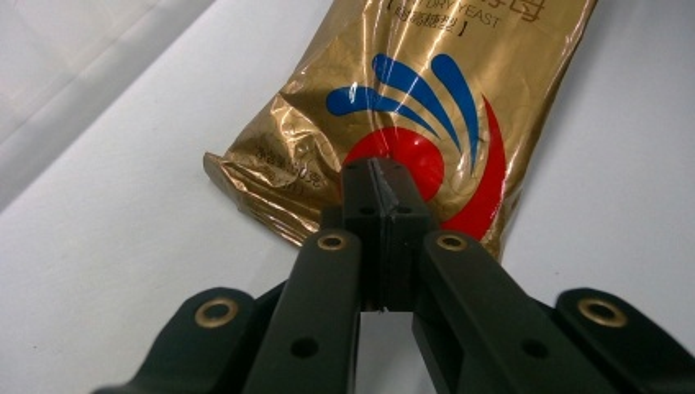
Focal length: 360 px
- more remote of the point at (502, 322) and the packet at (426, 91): The packet at (426, 91).
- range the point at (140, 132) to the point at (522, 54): 13.2 cm.
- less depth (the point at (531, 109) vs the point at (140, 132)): The point at (531, 109).
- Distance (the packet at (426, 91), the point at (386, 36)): 1.9 cm.
